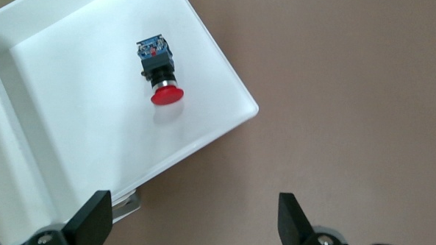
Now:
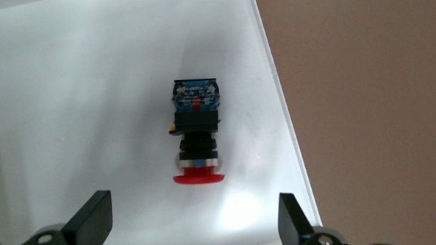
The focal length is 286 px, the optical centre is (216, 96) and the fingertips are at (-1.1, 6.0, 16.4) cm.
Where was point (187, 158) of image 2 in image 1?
[155, 83]
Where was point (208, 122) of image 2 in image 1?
[163, 59]
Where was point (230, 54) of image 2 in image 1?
[171, 21]
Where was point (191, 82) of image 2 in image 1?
[147, 41]
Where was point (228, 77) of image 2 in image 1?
[174, 36]
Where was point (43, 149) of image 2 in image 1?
[69, 115]
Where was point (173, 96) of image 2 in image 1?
[138, 52]
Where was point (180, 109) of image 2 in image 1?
[143, 57]
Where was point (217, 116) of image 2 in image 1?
[167, 54]
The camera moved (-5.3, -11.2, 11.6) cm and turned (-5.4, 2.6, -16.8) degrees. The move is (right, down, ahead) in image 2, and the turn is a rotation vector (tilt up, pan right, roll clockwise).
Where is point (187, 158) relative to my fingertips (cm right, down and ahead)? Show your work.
Same point in image 1: (155, 83)
Lens distortion: small
With the camera's turn undone = (155, 83) rotated by (5.4, -2.6, 16.8) degrees = (151, 36)
Shift in y = 36 − 158 = -122 px
Pixels from centre = 36 − 96 = -60 px
Depth = (focal length × move down − pixels from centre × move ahead) / shift = (286 × (-11.2) − (-60) × 11.6) / (-122) = (-3203.2 − (-696)) / (-122) = -2507.2 / (-122) = 20.6 cm
Right of the camera = (x − centre x) × depth / focal length = (187 − 216) × 20.6 / 286 = -2.1 cm
Down from the camera = (y − centre y) × depth / focal length = (158 − 96) × 20.6 / 286 = 4.5 cm
Offset = (right, down, depth) − fingertips = (-2.1, 4.5, 20.6) − (-1.1, 6.0, 16.4) = (-1.0, -1.5, 4.2) cm
Would the fingertips close on that exact spot? no
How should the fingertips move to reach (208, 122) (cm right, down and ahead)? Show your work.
Same point in image 1: (163, 59)
Lens distortion: small
With the camera's turn undone = (163, 59) rotated by (5.4, -2.6, 16.8) degrees = (166, 15)
Shift in y = 15 − 122 = -107 px
Pixels from centre = 15 − 96 = -81 px
Depth = (focal length × move down − pixels from centre × move ahead) / shift = (286 × (-11.2) − (-81) × 11.6) / (-107) = (-3203.2 − (-939.6)) / (-107) = -2263.6 / (-107) = 21.2 cm
Right of the camera = (x − centre x) × depth / focal length = (208 − 216) × 21.2 / 286 = -0.6 cm
Down from the camera = (y − centre y) × depth / focal length = (122 − 96) × 21.2 / 286 = 1.9 cm
Offset = (right, down, depth) − fingertips = (-0.6, 1.9, 21.2) − (-1.1, 6.0, 16.4) = (0.5, -4.1, 4.8) cm
Would the fingertips close on that exact spot? no
